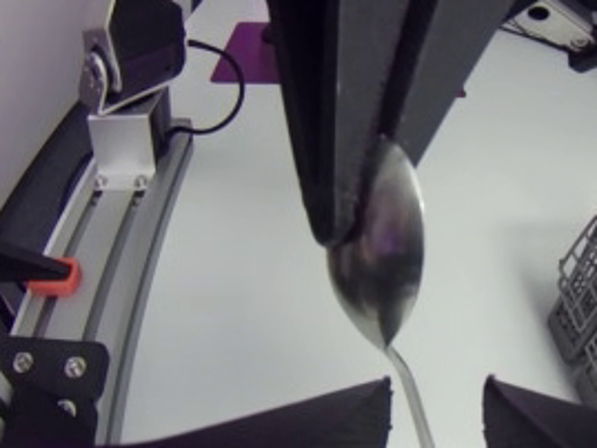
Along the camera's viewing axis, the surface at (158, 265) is 404 mm out.
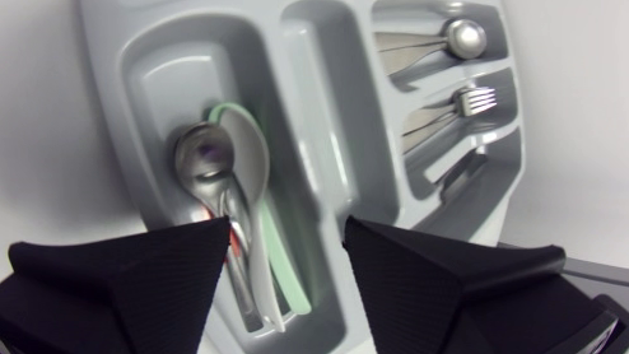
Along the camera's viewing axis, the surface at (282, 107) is 112 mm out.
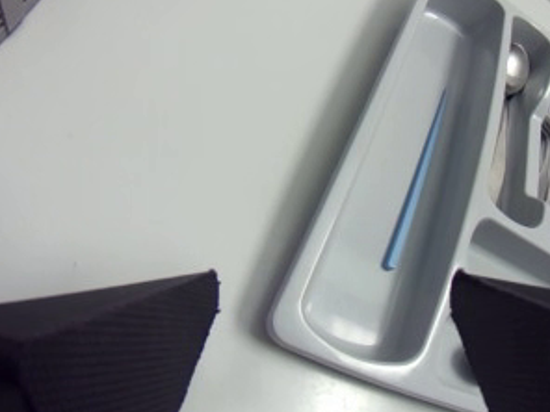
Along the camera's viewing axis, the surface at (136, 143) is 252 mm out.
